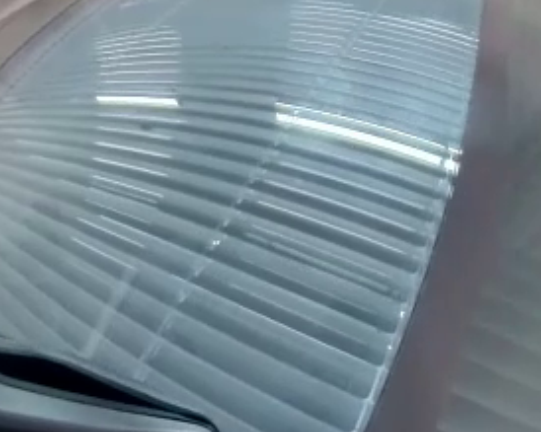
real distance point (x=360, y=267) to point (x=387, y=259): 0.02 meters.
real distance point (x=36, y=328) to point (x=129, y=107): 0.29 meters.
real distance point (x=214, y=144) to point (x=522, y=231): 0.29 meters.
camera range to point (x=36, y=328): 0.23 meters.
point (x=360, y=267) depth estimate: 0.21 meters.
farther from viewpoint point (x=387, y=259) vs point (x=188, y=79): Point (x=188, y=79).
farther item, point (x=129, y=107) vs point (x=522, y=231): Point (x=129, y=107).
point (x=214, y=144) distance from viewpoint: 0.31 meters.
